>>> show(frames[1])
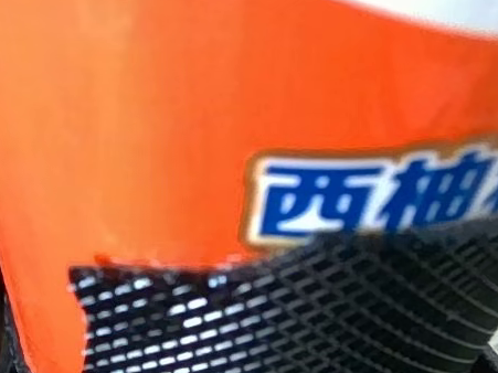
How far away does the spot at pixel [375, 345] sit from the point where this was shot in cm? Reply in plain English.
Estimated at 6.3 cm.
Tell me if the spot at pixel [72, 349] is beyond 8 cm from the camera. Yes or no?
No.
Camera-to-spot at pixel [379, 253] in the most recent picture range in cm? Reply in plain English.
I'd say 5.6 cm.
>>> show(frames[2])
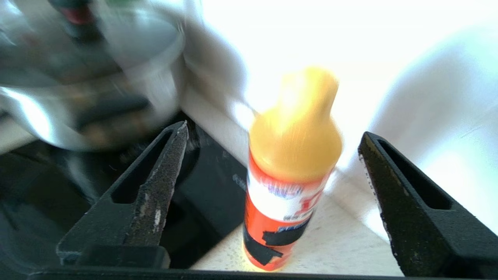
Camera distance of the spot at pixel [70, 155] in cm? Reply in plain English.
Roughly 35.6 cm.
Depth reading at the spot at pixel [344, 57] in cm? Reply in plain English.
Maybe 27.1 cm.
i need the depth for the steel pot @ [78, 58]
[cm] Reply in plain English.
The steel pot @ [78, 58] sits about 34.0 cm away.
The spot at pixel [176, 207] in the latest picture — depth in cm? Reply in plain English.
Its depth is about 31.1 cm.
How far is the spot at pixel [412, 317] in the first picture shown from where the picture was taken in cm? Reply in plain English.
About 6.2 cm.
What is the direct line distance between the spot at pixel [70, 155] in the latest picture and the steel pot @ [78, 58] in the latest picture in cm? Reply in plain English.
It comes to 13.6 cm.
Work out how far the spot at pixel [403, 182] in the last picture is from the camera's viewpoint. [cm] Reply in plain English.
The depth is 9.0 cm.
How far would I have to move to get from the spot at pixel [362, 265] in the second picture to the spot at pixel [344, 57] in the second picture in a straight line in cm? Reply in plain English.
Straight line: 22.6 cm.
